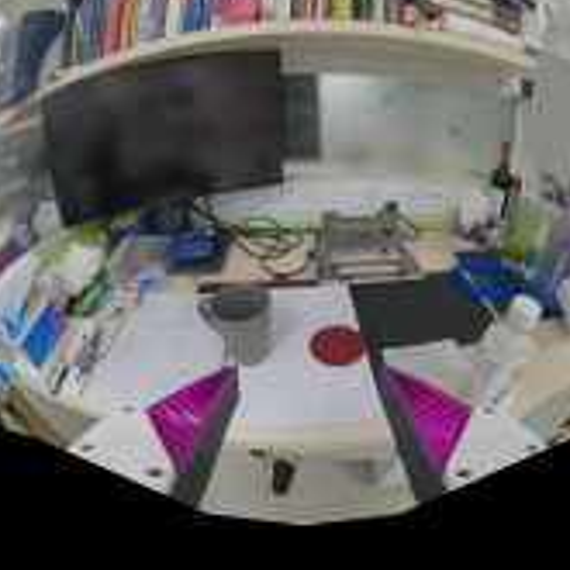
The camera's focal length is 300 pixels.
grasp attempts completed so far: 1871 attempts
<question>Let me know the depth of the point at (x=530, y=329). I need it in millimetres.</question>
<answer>238</answer>
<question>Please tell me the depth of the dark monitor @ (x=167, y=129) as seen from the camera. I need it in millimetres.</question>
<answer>535</answer>
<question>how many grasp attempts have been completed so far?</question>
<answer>1871 grasp attempts have been completed so far.</answer>
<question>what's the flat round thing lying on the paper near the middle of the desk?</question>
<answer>a dark red disc, maybe a coaster</answer>
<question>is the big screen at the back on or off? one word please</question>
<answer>off</answer>
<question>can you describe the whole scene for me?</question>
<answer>it's a messy desk seen from above a gripper with purple ridged fingers. there's a large monitor at the back, a mug and some paper in front, and cables, a bottle and other clutter around the sides. a shelf full of books runs along the top.</answer>
